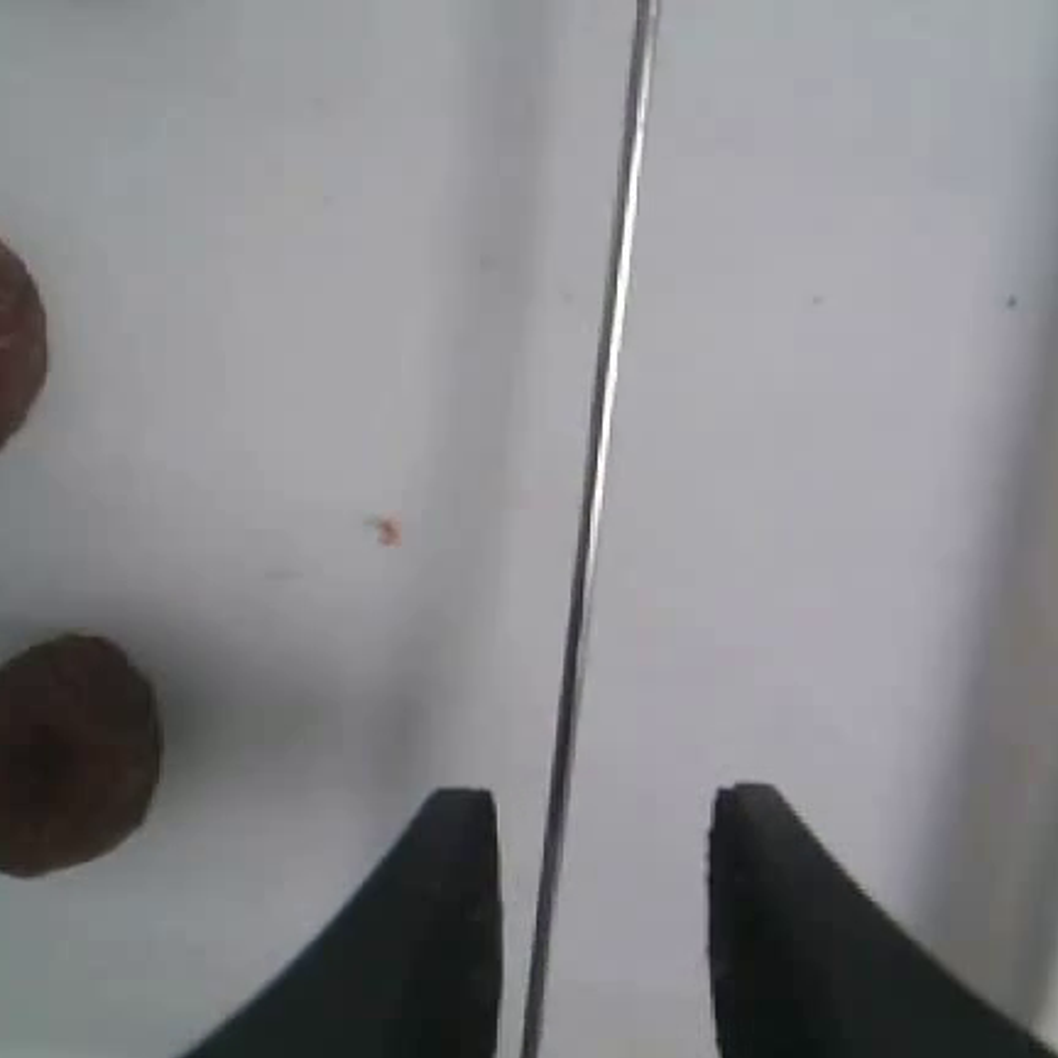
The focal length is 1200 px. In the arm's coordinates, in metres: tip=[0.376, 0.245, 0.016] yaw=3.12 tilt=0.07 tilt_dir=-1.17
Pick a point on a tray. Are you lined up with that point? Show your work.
Tray: at (949, 275)
Spot straight below the gripper: (610, 736)
Gap right in the image ~ 0.037 m
Gap up in the image ~ 0.058 m
Image right, in the arm's axes = (cos(yaw), sin(yaw)) = (cos(3.12), sin(3.12)) = (-1.000, 0.022)
Image up, in the arm's axes = (-sin(yaw), cos(yaw)) = (-0.022, -1.000)
Move = gap right * image right + gap up * image up = 0.037 * (-1.000, 0.022) + 0.058 * (-0.022, -1.000) = (-0.038, -0.057) m
New position = tip + move = (0.376, 0.245) + (-0.038, -0.057) = (0.338, 0.188) m
Distance to move = sqrt((-0.038)**2 + (-0.057)**2) = 0.069 m
Lined up (within 0.02 m)? 0.069 >= 0.02, so no
